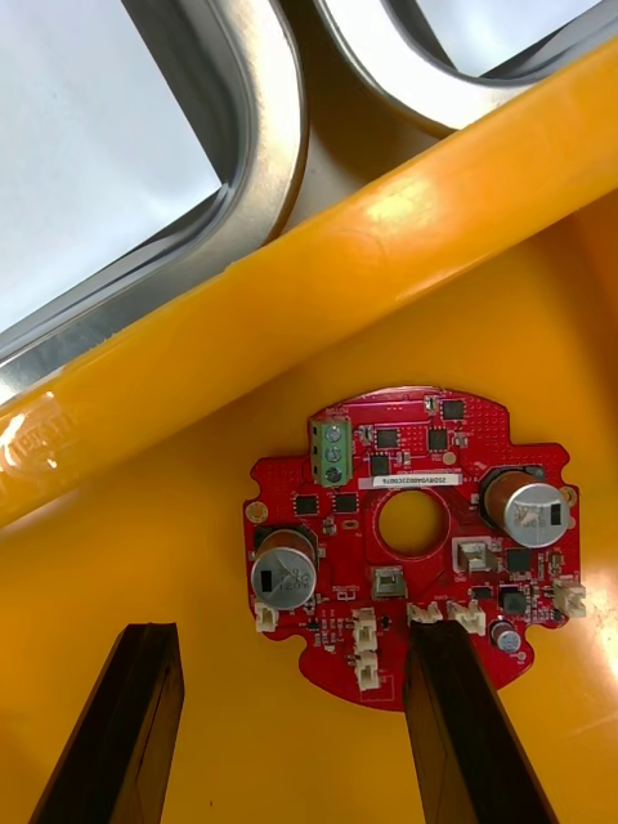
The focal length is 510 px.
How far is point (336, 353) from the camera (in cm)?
13.6
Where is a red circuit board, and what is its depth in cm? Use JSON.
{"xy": [346, 554], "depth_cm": 13.9}
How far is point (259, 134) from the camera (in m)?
0.10
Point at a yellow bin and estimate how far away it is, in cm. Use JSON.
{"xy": [477, 292], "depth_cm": 13.2}
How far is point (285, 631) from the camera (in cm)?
14.1
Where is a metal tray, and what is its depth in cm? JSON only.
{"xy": [241, 81], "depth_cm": 9.7}
